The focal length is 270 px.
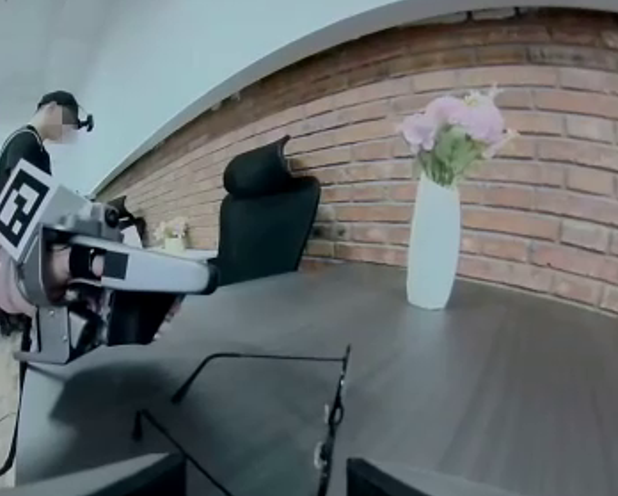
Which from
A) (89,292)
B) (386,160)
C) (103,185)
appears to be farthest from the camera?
(103,185)

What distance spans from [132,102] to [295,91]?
128.7cm

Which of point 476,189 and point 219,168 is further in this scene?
point 219,168

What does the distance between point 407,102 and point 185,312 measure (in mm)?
781

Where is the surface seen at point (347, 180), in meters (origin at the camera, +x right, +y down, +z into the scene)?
(0.121, -0.215, 0.880)

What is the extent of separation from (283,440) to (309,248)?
857 millimetres

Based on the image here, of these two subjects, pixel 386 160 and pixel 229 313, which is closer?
pixel 229 313

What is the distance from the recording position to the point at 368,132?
82.2cm

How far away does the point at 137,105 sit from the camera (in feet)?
4.879

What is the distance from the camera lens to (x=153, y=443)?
12.1 cm

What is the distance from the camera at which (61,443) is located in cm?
10.2

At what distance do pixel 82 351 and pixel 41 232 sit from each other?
0.106 m

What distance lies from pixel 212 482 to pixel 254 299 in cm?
35.3

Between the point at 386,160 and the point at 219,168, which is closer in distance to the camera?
the point at 386,160

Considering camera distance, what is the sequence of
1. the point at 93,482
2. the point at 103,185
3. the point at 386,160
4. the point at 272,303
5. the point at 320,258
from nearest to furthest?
1. the point at 93,482
2. the point at 272,303
3. the point at 386,160
4. the point at 320,258
5. the point at 103,185

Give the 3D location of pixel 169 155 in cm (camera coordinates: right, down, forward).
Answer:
(-83.1, -60.9, 155.1)

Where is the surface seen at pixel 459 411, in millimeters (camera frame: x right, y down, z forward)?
(118, 114, 166)

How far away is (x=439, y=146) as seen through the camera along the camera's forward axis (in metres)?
0.349

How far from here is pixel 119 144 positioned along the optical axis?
5.609 feet

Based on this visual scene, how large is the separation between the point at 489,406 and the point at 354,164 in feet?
2.573

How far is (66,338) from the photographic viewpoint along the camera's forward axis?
0.491 ft

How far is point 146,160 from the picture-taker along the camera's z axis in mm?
1779

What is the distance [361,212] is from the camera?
0.856 meters
